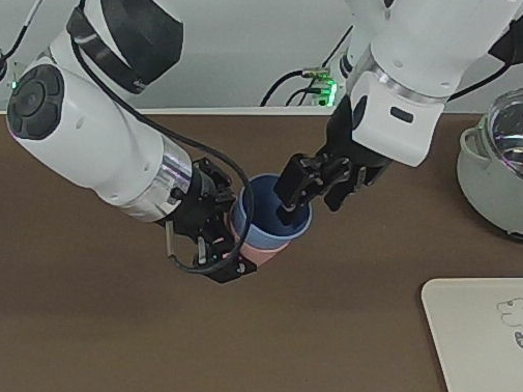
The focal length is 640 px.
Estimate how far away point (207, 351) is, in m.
0.951
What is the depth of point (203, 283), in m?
1.016
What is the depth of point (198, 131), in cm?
122.3
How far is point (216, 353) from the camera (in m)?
0.949
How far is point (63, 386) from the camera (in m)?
0.917
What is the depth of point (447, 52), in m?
0.518
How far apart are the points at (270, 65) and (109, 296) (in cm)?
119.4
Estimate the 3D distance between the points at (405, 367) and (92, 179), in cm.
60.2
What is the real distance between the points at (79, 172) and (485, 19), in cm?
35.5
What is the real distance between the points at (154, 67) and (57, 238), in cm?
52.0
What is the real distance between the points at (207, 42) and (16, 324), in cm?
120.3
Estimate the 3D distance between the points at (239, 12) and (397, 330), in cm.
114.7
